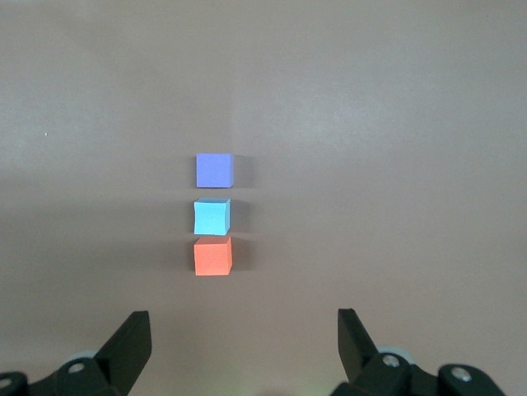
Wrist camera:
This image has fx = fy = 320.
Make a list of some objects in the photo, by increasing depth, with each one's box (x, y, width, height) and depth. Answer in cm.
- dark blue cube: [196, 153, 38, 35]; 56.9 cm
- light blue cube: [194, 198, 37, 38]; 58.0 cm
- orange cube: [194, 236, 38, 40]; 59.2 cm

